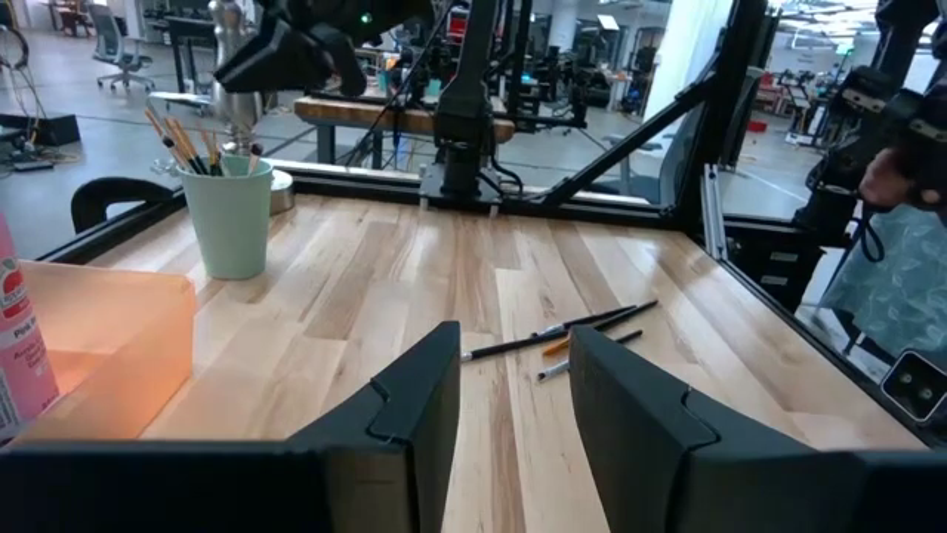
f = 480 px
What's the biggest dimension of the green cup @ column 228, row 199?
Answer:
About 12.4 cm
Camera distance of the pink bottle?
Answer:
About 26.0 cm
